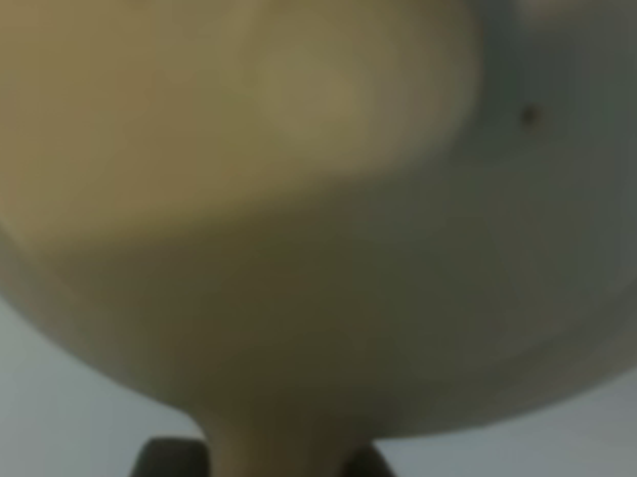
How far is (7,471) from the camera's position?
1.263ft

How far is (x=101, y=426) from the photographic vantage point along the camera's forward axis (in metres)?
0.39

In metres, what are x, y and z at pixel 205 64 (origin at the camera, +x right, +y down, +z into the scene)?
(-0.008, -0.013, 0.092)

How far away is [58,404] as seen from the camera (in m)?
0.39

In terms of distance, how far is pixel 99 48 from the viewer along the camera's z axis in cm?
9.3

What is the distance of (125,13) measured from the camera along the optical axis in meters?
0.09

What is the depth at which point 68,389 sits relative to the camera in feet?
1.29

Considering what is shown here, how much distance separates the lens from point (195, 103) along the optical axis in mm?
93

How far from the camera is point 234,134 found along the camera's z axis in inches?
3.67

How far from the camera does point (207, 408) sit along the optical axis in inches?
4.13

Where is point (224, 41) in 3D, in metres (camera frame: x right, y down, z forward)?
(-0.007, -0.015, 0.092)
